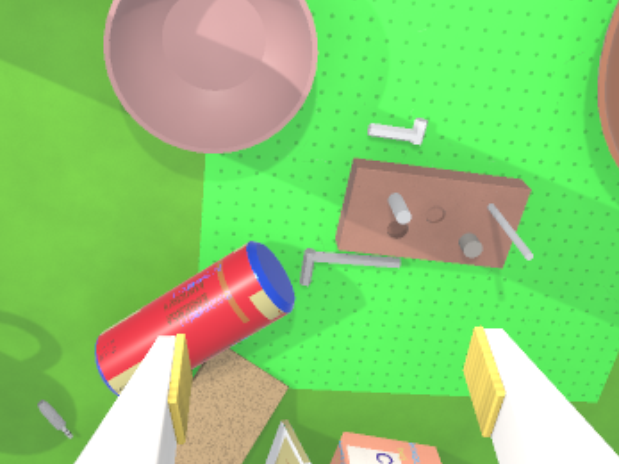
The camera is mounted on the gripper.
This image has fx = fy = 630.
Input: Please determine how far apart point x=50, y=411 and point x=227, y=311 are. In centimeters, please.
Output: ~19.2 cm
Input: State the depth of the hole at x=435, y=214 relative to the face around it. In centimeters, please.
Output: ~0.3 cm
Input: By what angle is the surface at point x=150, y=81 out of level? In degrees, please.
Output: ~49°
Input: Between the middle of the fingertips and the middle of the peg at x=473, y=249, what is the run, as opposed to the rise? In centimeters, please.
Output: ~18.0 cm
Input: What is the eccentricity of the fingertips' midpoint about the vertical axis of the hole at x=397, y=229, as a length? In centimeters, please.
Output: ~14.1 cm
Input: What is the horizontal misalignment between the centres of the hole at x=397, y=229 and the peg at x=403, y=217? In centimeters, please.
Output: ~2.2 cm
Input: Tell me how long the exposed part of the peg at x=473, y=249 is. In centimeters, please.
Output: ~1.1 cm
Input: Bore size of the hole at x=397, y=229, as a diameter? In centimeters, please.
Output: ~1.4 cm
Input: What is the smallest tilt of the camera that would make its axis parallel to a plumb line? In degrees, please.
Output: ~31°
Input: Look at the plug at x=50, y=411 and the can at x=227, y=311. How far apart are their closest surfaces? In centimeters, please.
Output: ~8.2 cm
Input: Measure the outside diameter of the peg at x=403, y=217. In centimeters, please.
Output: ~0.9 cm
